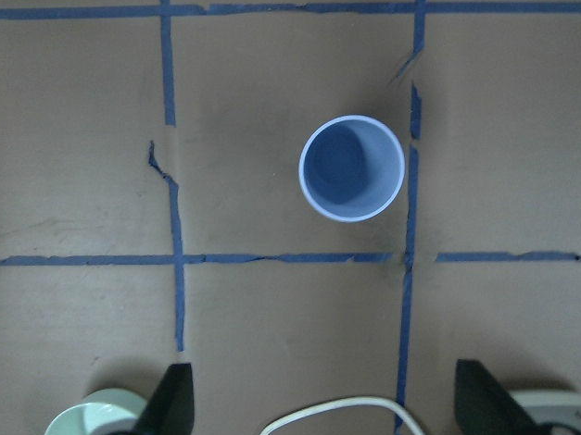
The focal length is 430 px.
1. Could you tell me how far apart pixel (x=151, y=17) and pixel (x=42, y=24) really are?
Roughly 10.3cm.
2. I need the actual distance from pixel (x=202, y=379) to pixel (x=379, y=247), not the on-screen one.
Roughly 23.7cm.
3. What's the range from the camera to pixel (x=202, y=379)?
Roughly 46.4cm.
4. Check whether the distance from the camera to pixel (x=374, y=62) exceeds 70cm.
No.
5. Less than 70cm from the camera: is that where pixel (x=42, y=24) is?
Yes.
